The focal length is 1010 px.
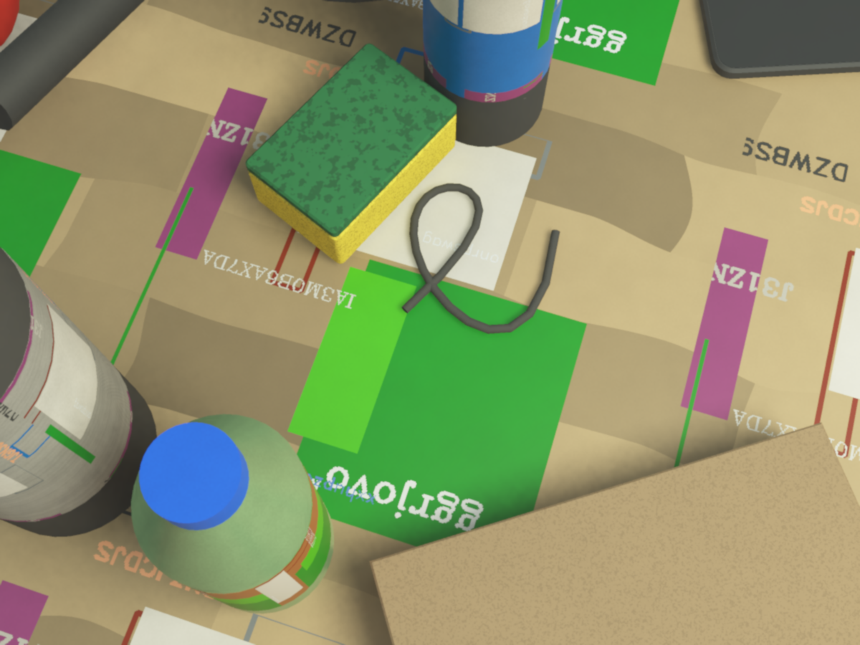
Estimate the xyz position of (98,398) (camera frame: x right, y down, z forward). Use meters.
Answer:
(-0.120, 0.028, 0.366)

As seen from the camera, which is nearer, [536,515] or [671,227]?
[536,515]

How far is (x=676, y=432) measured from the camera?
0.45 metres

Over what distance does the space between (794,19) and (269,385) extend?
32.0cm

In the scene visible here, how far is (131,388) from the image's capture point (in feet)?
1.40

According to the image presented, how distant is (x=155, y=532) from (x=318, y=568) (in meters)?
0.10

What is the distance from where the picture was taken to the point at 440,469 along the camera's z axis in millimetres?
441

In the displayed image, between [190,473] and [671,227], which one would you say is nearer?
[190,473]

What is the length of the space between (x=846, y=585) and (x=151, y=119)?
378 millimetres

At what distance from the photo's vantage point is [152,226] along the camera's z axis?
0.48 m

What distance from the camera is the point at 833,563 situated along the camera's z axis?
0.39 metres

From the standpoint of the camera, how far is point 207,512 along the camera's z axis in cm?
29.3

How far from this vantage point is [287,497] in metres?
0.33

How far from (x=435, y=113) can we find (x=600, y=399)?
0.491 ft

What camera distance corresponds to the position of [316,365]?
45.8 centimetres

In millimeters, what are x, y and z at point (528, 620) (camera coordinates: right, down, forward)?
(37, 114, 385)

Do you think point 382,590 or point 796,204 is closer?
point 382,590
